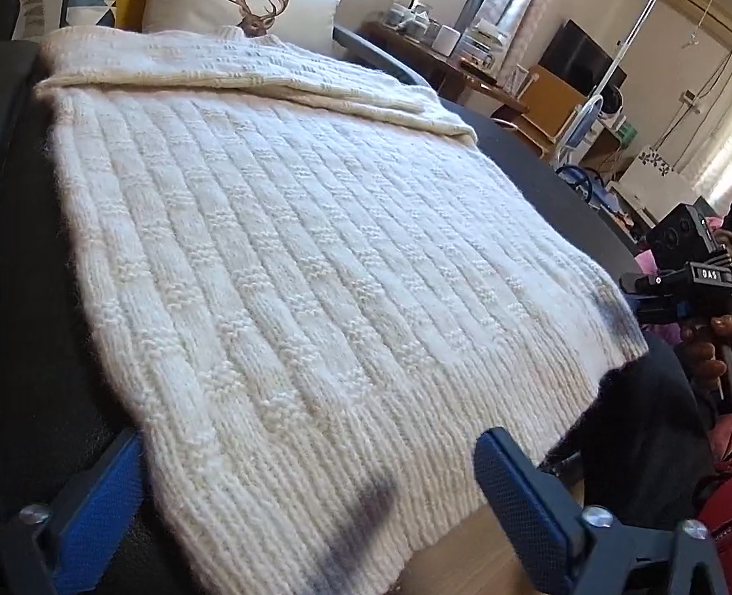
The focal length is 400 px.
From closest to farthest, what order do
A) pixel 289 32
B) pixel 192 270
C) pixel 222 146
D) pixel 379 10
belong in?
pixel 192 270
pixel 222 146
pixel 289 32
pixel 379 10

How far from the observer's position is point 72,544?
52 millimetres

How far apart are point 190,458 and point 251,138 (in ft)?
0.641

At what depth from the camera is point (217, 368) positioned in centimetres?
11.8

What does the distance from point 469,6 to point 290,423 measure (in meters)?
1.999

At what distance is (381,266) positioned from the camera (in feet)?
0.624

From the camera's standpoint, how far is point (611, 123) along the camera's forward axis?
2.080 metres

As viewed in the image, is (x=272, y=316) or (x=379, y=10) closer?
(x=272, y=316)

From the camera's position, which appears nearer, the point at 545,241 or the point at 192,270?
the point at 192,270

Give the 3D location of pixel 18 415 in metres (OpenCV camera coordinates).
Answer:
(-0.109, 0.037, 0.088)

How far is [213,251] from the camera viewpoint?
0.150m

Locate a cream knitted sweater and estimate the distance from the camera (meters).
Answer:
[294, 274], 0.162 meters

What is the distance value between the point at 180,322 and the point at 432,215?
0.590 feet

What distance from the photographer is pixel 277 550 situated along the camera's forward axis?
92 millimetres

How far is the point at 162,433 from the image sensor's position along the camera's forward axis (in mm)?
97

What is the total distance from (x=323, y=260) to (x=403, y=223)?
0.244 feet

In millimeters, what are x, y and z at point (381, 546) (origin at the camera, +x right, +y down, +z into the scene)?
(7, 80, 112)

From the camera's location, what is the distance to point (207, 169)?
7.30 inches
